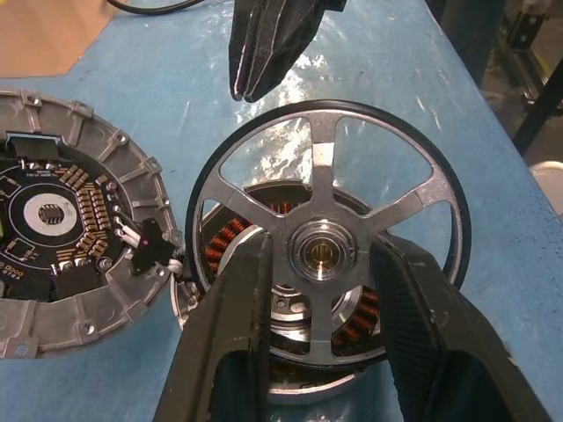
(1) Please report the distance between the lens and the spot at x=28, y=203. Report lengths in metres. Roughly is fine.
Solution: 0.11 m
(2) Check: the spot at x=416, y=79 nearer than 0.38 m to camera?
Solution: Yes
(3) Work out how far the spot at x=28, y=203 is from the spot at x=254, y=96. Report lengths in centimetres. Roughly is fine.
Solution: 8 cm
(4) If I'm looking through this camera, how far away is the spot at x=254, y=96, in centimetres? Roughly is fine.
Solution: 12 cm
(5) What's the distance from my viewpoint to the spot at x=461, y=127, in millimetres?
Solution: 235 mm
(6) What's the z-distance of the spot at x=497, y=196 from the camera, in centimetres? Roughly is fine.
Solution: 20 cm
